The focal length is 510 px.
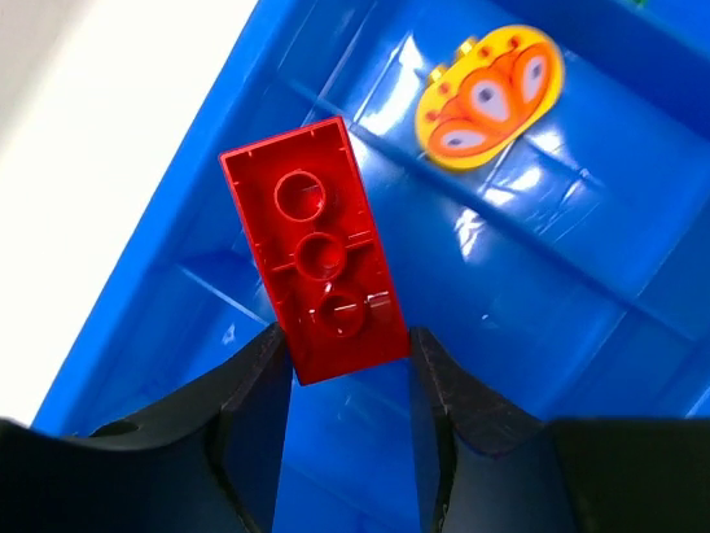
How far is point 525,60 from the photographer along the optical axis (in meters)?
0.199

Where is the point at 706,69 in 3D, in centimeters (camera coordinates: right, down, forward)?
(12.4, -7.0, 17.6)

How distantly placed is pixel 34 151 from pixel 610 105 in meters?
0.285

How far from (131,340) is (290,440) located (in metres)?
0.102

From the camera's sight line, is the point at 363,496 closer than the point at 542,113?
No

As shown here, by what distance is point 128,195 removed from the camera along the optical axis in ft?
0.865

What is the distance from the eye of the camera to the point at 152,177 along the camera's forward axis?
10.28 inches

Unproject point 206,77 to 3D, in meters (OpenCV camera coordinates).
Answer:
(-0.072, -0.092, 0.252)

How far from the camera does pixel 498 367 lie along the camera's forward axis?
0.808 ft

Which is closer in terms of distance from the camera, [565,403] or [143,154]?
[565,403]

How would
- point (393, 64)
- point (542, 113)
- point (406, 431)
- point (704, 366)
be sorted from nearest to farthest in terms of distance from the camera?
1. point (704, 366)
2. point (542, 113)
3. point (393, 64)
4. point (406, 431)

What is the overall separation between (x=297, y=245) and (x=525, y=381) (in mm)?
162

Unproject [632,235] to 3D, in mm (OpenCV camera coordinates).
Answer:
(129, -14, 231)

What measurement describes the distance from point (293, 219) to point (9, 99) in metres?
0.227

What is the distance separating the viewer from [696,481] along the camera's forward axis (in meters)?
0.030

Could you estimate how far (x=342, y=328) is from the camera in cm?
13.4

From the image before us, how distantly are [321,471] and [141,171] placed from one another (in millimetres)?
180

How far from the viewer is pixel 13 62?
0.264m

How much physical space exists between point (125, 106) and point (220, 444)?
227mm

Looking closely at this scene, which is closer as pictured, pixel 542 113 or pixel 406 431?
pixel 542 113

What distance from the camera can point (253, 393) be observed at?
0.331ft

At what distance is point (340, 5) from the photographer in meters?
0.196

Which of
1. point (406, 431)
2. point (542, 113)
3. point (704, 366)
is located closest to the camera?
point (704, 366)
